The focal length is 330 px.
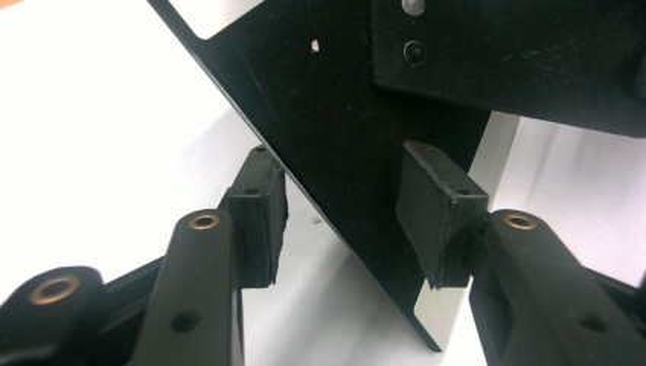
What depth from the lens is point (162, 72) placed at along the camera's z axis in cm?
22.1

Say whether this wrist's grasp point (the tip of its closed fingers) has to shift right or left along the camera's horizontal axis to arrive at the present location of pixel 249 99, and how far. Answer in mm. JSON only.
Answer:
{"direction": "left", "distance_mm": 23}

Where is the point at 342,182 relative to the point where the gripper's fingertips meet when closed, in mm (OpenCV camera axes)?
(1, 4, -15)

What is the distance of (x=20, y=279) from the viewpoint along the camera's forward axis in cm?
13.9

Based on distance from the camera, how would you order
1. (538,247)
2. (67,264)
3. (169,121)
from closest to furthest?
(538,247), (67,264), (169,121)

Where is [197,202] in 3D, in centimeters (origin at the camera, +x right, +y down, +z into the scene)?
(-6.2, 0.9, 16.3)

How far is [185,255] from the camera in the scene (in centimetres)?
6.1

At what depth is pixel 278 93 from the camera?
0.08m

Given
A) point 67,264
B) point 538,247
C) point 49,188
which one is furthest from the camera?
point 49,188

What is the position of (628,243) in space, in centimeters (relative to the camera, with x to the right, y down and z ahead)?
(14.8, 2.9, 15.9)

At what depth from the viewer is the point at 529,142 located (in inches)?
7.69

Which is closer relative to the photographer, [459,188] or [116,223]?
[459,188]

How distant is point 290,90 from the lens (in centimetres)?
8.5

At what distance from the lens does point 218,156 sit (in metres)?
0.18

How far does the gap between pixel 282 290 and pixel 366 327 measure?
3.8 cm

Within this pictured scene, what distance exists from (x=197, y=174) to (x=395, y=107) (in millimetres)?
114

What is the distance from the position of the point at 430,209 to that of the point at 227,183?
0.12 m

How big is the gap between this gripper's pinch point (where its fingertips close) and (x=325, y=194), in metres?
0.02

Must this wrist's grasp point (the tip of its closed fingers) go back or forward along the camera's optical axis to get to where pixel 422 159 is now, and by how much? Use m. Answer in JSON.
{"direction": "back", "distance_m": 0.019}

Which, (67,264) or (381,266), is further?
(67,264)

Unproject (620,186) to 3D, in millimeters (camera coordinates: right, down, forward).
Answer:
(162, 2, 179)

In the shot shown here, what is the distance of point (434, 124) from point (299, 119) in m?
0.05

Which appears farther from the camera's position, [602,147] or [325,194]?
[602,147]

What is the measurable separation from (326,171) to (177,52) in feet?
0.65

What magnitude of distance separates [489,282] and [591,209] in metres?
0.15

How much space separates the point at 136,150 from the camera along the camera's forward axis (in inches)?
7.14

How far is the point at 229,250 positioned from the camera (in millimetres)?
63
